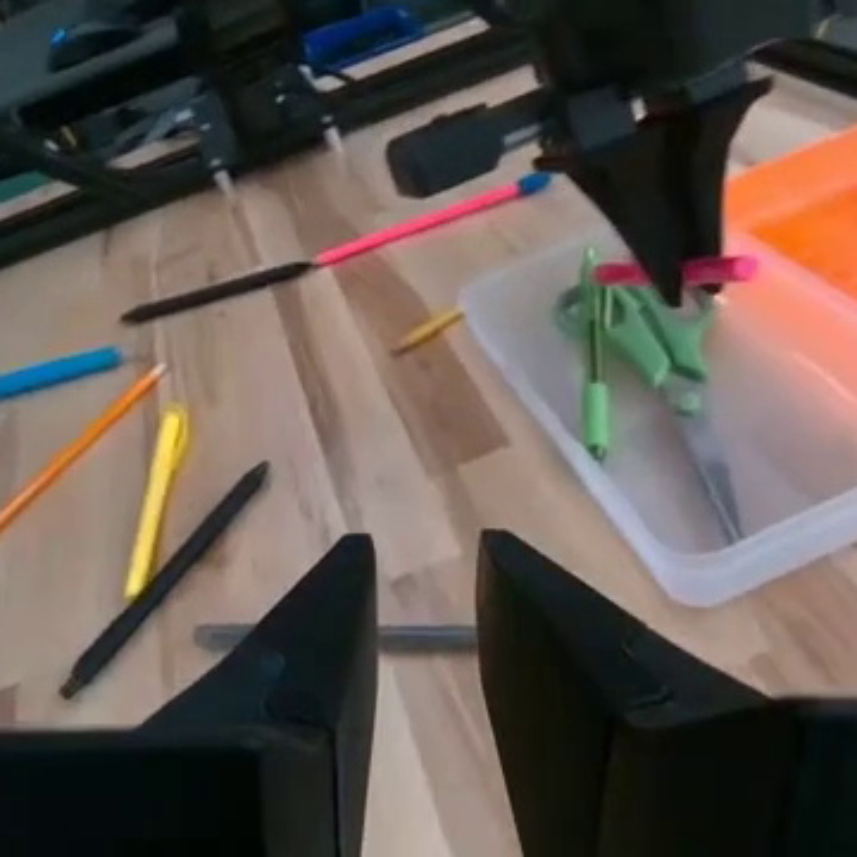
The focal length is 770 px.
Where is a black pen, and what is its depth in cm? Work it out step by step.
Position in the image: (129, 620)
Edges: (62, 695), (268, 467)
Size in the image = √((268 − 62)² + (695 − 467)²) = 307 px
Real size ≈ 14.2 cm
Depth = focal length × real size ÷ size in the image = 770 × 14.2 ÷ 307 = 35.6 cm
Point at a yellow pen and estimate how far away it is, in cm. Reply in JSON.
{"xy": [172, 427], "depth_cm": 44.0}
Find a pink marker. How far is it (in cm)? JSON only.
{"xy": [722, 270], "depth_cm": 28.3}
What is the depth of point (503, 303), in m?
0.419
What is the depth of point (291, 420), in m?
0.428
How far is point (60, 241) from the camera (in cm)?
71.8
